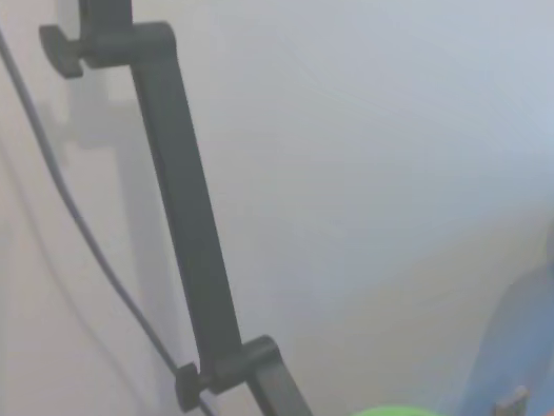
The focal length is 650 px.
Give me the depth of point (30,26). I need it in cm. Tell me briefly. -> The distance from the camera to point (30,26) is 58 centimeters.
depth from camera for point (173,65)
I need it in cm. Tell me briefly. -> In camera coordinates, point (173,65) has a depth of 49 centimeters.
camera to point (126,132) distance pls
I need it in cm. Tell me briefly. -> Measured from the camera, point (126,132) is 67 centimeters away.
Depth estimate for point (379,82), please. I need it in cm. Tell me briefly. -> The distance between the lens and point (379,82) is 82 centimeters.
